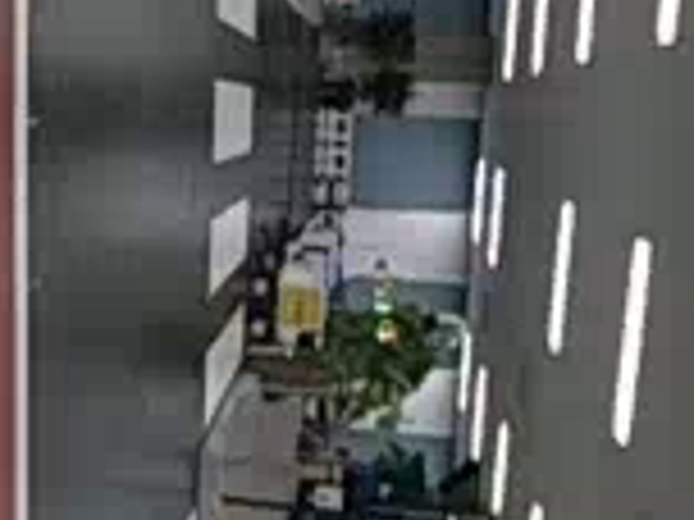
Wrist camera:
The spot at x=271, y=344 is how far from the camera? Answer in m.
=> The camera is 9.250 m from the spot at x=271, y=344.
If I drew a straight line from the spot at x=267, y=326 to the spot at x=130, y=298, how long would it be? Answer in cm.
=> Roughly 476.6 cm.
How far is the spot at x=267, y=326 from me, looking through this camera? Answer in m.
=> Its depth is about 9.282 m.
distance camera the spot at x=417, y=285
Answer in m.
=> Its depth is about 15.339 m.
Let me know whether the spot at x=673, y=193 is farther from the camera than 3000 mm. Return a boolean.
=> True
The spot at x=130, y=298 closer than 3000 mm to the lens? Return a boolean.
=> False
